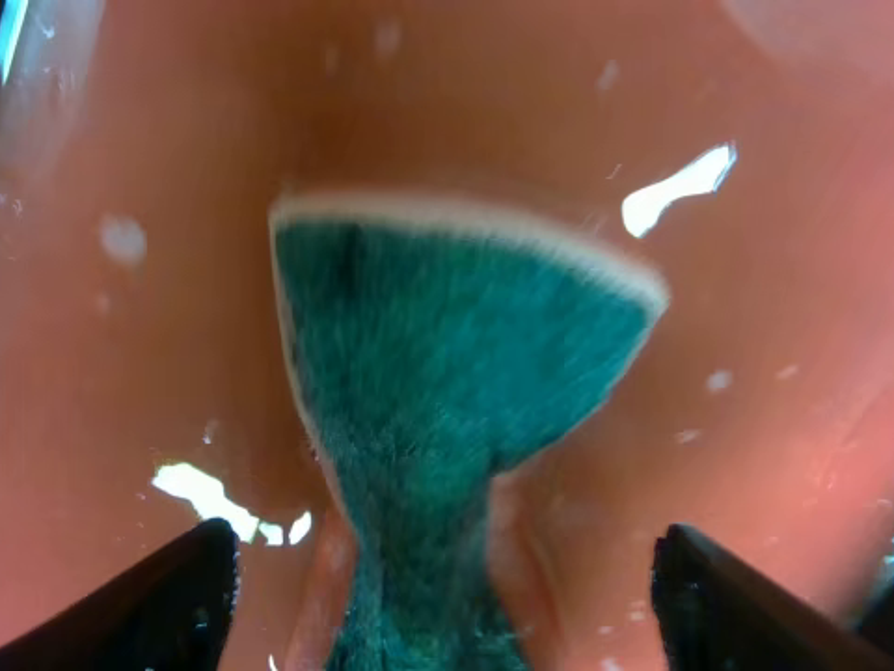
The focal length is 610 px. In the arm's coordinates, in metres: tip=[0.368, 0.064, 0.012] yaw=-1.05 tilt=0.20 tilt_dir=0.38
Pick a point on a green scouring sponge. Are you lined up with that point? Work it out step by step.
Green scouring sponge: pixel (468, 325)
Going straight down, the gripper lands at: (439, 502)
Error right in the picture ≈ 0.004 m
Error up in the picture ≈ 0.035 m
Picture right, in the arm's axes = (cos(yaw), sin(yaw)) = (cos(-1.05), sin(-1.05)) = (0.498, -0.867)
Picture up, in the arm's axes = (-sin(yaw), cos(yaw)) = (0.867, 0.498)
Move = error right · picture right + error up · picture up = 0.004 · (0.498, -0.867) + 0.035 · (0.867, 0.498) = (0.032, 0.014) m
Target = tip + move = (0.368, 0.064) + (0.032, 0.014) = (0.400, 0.078) m
Length of the move = √(0.032² + 0.014²) = 0.035 m
Lined up (within 0.02 m)? 0.035 ≥ 0.02, so no
